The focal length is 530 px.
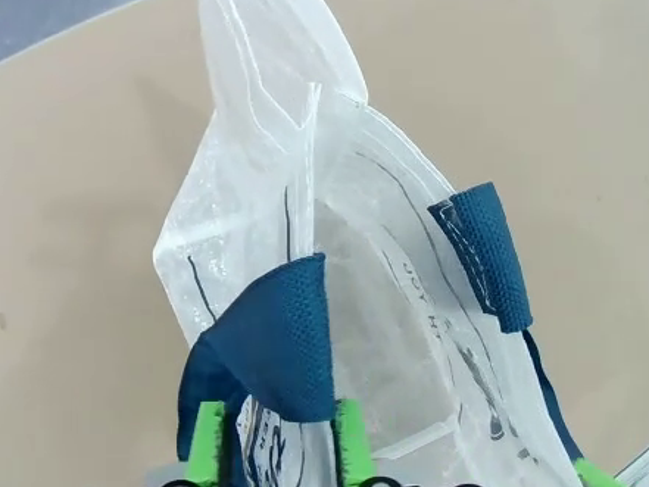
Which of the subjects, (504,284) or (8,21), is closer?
(504,284)

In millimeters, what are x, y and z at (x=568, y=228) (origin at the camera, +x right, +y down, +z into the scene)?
(224, -16, 456)

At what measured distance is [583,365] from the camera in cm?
46.3

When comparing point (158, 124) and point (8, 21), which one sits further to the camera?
point (8, 21)

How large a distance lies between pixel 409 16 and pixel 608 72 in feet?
0.725

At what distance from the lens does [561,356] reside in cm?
45.6

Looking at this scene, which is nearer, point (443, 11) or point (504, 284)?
point (504, 284)

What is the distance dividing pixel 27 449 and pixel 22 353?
0.259 feet

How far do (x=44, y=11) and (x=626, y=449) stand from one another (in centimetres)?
150.6

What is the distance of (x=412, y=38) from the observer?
422 millimetres

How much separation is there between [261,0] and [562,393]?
44.2 cm

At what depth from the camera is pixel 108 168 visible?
372 mm

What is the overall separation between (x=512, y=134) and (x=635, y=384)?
28.9 cm

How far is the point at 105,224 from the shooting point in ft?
1.221

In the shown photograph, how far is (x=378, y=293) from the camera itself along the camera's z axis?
0.564 feet

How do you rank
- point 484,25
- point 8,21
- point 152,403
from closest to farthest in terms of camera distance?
point 152,403 < point 484,25 < point 8,21

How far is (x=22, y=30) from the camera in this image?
1.164 meters

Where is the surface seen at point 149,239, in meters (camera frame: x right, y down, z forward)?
(-0.128, -0.004, 0.379)

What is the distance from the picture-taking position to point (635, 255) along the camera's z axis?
477mm

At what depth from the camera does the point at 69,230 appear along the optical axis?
36.6 cm

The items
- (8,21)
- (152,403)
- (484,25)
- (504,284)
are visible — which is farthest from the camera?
(8,21)

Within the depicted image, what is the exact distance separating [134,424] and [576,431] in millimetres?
405

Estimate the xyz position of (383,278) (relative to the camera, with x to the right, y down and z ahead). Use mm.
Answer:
(19, 11, 171)
